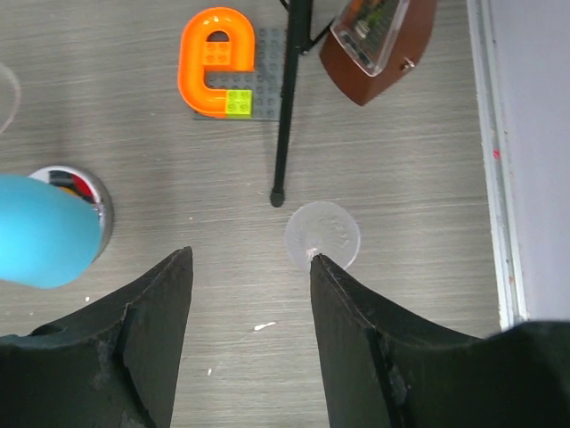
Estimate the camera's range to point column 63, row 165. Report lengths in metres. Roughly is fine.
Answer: 0.51
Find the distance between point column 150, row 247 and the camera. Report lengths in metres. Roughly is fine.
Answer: 0.49
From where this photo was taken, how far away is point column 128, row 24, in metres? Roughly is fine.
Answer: 0.53
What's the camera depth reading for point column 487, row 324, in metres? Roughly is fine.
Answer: 0.48
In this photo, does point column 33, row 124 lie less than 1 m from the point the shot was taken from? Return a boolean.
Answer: true
